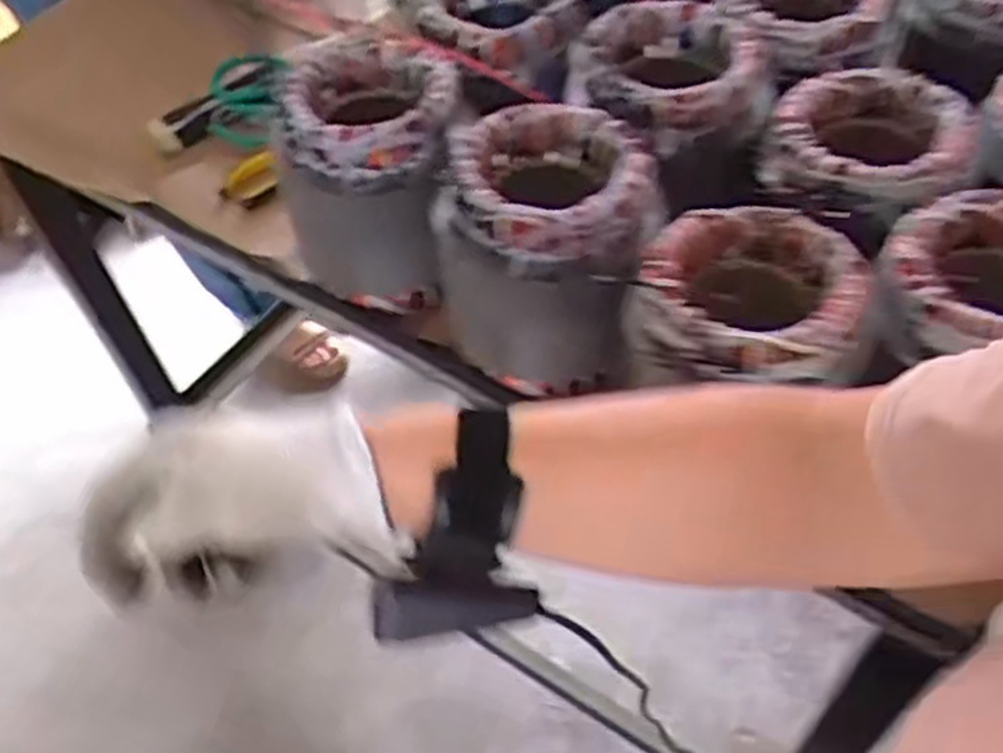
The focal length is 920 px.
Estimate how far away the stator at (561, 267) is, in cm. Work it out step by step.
Edge pixels: (552, 103), (550, 393)
Real size ~ 21.1 cm
Size in pixels = sqrt((552 - 550)**2 + (393 - 103)**2) = 290 px
Distance = focal length * real size / size in pixels = 920 * 21.1 / 290 = 66.9 cm
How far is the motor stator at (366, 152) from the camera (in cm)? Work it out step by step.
Edge pixels: (366, 36), (366, 298)
Real size ~ 20.6 cm
Size in pixels = 298 - 36 = 262 px
Distance = focal length * real size / size in pixels = 920 * 20.6 / 262 = 72.3 cm
